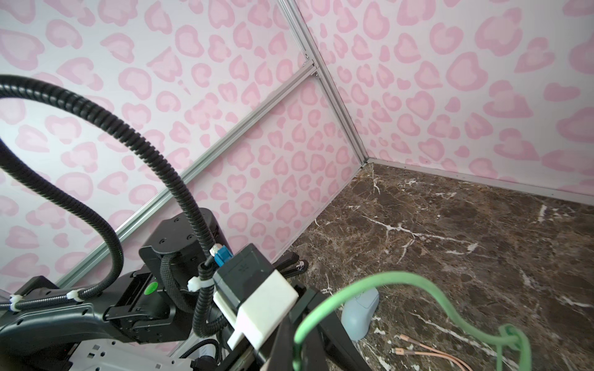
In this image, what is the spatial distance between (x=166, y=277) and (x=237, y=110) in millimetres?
550

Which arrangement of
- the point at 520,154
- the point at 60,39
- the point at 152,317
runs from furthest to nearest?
the point at 60,39
the point at 520,154
the point at 152,317

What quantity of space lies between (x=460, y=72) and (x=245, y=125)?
52.9 centimetres

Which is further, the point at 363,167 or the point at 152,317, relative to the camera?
the point at 363,167

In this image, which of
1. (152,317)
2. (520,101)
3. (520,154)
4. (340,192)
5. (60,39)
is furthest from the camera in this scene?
(340,192)

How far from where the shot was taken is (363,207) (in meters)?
0.66

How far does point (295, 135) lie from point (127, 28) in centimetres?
50.8

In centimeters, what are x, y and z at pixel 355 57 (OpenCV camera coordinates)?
(17.2, -33.7, 58.1)

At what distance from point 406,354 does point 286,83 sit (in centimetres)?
68.4

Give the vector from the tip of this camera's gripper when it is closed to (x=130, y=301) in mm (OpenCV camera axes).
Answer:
(-182, 69, 135)

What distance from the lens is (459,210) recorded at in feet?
1.57

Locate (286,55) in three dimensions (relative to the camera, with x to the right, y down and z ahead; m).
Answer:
(-0.024, -0.390, 0.666)

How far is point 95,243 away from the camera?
1.863 ft

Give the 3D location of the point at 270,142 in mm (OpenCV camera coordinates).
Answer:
(-82, -139, 713)

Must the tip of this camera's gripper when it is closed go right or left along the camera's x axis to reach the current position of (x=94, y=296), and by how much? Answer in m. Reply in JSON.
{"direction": "left", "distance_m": 0.233}

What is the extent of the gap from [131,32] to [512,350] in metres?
0.94

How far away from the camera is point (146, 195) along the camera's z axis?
595 millimetres

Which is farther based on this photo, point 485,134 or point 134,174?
point 134,174

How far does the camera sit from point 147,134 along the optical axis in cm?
56.4

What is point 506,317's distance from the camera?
325 millimetres

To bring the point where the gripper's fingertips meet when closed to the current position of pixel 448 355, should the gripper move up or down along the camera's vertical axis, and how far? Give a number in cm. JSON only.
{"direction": "down", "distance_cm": 20.2}

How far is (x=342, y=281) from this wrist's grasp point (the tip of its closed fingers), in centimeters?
48.3

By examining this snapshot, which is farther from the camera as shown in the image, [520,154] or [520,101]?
[520,154]

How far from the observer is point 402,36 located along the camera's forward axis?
1.496ft

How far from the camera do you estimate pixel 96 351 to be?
0.33m

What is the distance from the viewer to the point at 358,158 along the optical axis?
0.87 m

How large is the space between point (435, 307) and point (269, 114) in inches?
24.82
